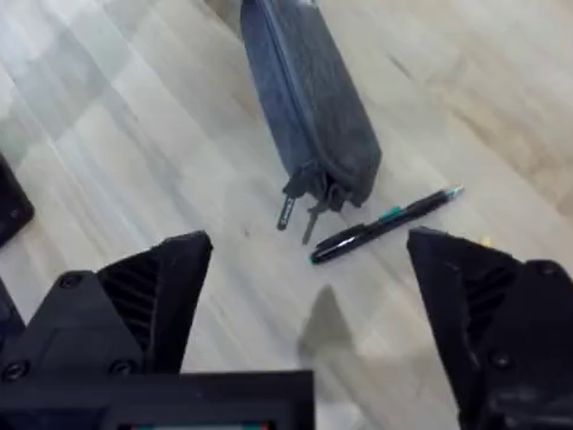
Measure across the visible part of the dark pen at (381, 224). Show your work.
Real size ≈ 14.1 cm
Edge pixels: (310, 257), (462, 189)
Size in the image = √((462 − 310)² + (257 − 189)²) = 167 px
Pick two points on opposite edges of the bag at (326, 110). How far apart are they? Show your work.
Real size ≈ 8.2 cm
Edge pixels: (268, 122), (361, 104)
Size in the image = √((361 − 268)² + (122 − 104)²) = 95 px
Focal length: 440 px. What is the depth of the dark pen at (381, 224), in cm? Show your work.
Distance = focal length × real size ÷ size in the image = 440 × 14.1 ÷ 167 = 37.1 cm
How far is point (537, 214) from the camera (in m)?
0.355
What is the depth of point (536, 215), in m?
0.355
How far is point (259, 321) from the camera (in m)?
0.393
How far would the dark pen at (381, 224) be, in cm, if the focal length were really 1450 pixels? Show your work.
Distance = focal length × real size ÷ size in the image = 1450 × 14.1 ÷ 167 = 122.4 cm
